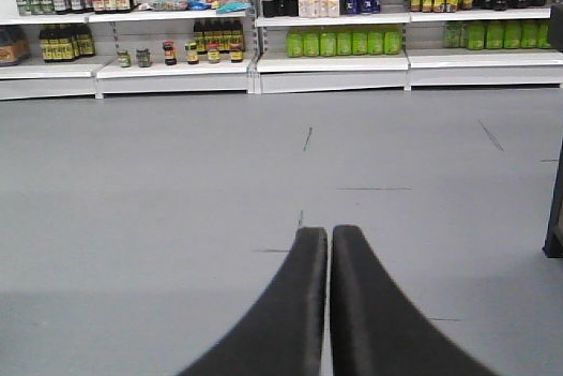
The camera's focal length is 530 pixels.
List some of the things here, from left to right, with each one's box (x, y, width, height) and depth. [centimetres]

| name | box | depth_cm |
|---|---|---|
| white store shelf | [256, 12, 154, 15] | 303.5 |
| white store shelf | [257, 52, 152, 22] | 321.3 |
| green bottle | [286, 29, 17, 29] | 323.2 |
| green bottle | [303, 30, 17, 27] | 319.9 |
| green bottle | [336, 27, 16, 29] | 319.5 |
| green bottle | [352, 27, 16, 29] | 319.7 |
| white store shelf | [410, 7, 140, 15] | 298.1 |
| green bottle | [443, 21, 17, 27] | 326.7 |
| green bottle | [467, 21, 18, 29] | 318.7 |
| green bottle | [485, 20, 19, 29] | 319.5 |
| green bottle | [503, 20, 19, 29] | 318.1 |
| green bottle | [520, 19, 18, 30] | 316.4 |

